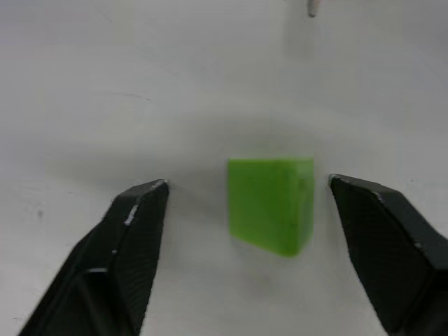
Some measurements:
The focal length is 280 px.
Query: the depth at the light green block seen at (x=272, y=203)?
(A) 1.7 in (B) 3.4 in
Result: B
Query: Please report the distance between the lens and the surface at (x=83, y=182).
(A) 1.0 in (B) 8.6 in (C) 4.2 in (D) 2.1 in
Result: C
Query: Any idea how far the surface at (x=281, y=229) is from the light green block seen at (x=272, y=203) in inches?
Result: 0.3 in.
Query: When you look at this picture and think about how far things are from the camera, which would you say is nearer, the surface at (x=396, y=197) or the surface at (x=109, y=15)?
(A) the surface at (x=396, y=197) (B) the surface at (x=109, y=15)
Result: A
Query: please estimate depth for the surface at (x=296, y=119)
(A) 7.2 in (B) 3.8 in (C) 13.4 in (D) 2.1 in
Result: B
